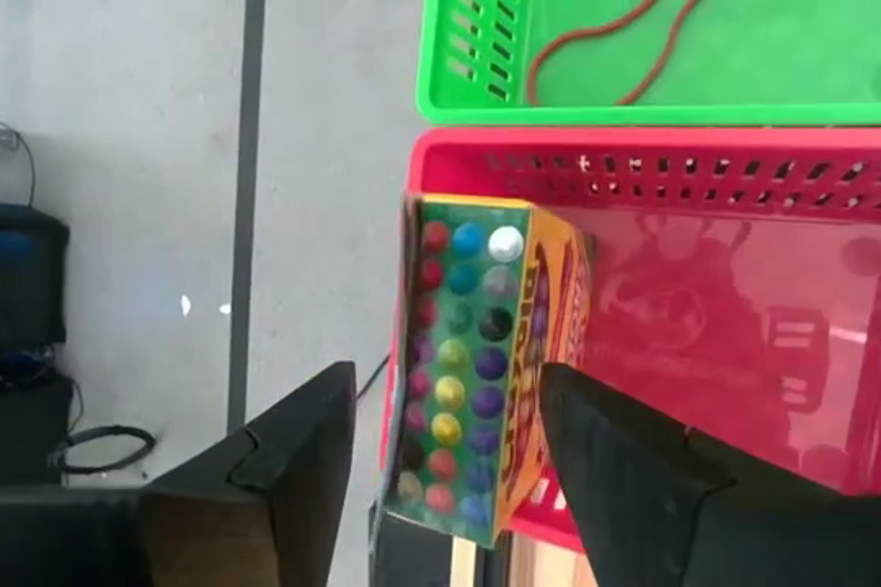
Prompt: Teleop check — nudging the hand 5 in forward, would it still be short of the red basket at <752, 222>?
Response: Nope

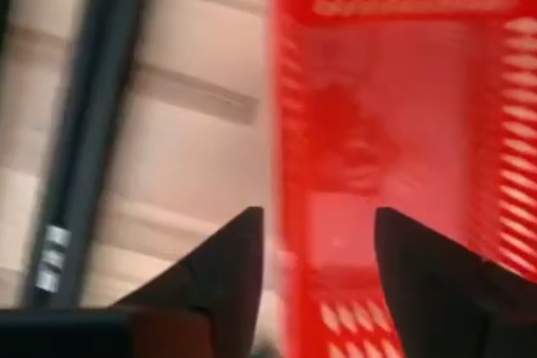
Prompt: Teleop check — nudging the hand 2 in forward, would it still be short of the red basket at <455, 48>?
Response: Yep

